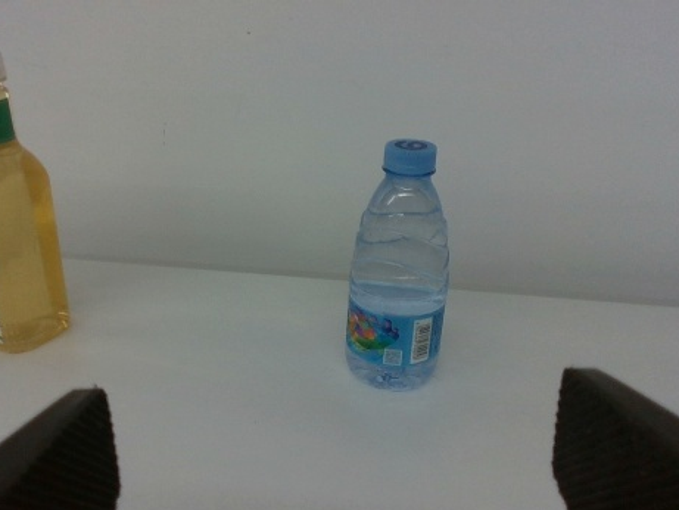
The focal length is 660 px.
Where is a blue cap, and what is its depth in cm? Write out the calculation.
Position in the image: (408, 154)
Edge pixels: (385, 155), (435, 159)
Size in the image = sqrt((435 - 385)^2 + (159 - 155)^2) = 50 px
Real size: about 3.2 cm
Depth = focal length * real size / size in the image = 660 * 3.2 / 50 = 42.2 cm
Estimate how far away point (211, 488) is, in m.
0.38
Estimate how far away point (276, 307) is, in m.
0.58
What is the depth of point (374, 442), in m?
0.42
